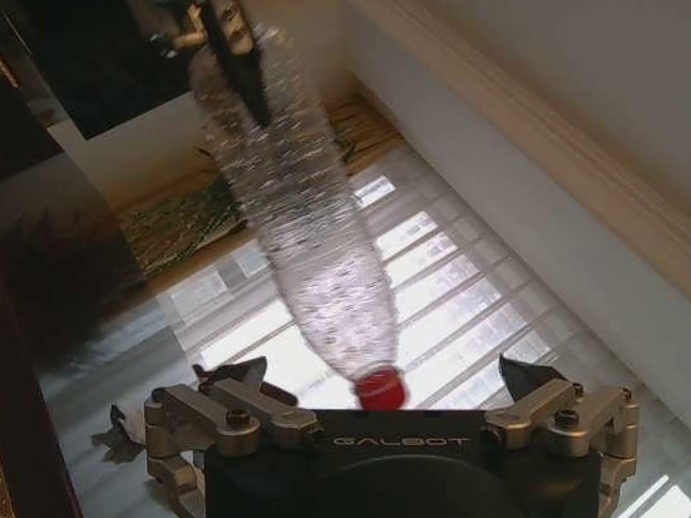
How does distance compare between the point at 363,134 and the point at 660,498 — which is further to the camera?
the point at 363,134

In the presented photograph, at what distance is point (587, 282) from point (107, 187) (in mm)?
2620

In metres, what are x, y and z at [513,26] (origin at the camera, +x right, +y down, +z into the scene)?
(0.725, -1.003, 2.073)

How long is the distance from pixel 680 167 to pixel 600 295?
66.7cm

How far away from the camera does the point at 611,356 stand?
2519mm

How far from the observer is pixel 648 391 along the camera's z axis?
244.3cm

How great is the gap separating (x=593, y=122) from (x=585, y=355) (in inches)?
48.57

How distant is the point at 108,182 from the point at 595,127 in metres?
2.55

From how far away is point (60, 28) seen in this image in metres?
1.94

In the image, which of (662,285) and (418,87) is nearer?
(662,285)

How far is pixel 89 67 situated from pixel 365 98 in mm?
1731

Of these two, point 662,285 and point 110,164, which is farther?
point 110,164

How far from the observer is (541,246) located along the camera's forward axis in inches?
93.71

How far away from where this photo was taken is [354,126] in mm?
3197

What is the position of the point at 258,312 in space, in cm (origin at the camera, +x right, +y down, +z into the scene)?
(-48.3, 30.1, 277.6)

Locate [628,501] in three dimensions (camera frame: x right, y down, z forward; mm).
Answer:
(1290, 1103, 2186)

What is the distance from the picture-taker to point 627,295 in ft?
6.51

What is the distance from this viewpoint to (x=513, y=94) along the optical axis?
220.0cm

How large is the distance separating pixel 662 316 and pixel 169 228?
2057 mm

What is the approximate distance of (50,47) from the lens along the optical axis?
1.98 meters

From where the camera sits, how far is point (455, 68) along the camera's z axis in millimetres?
2325
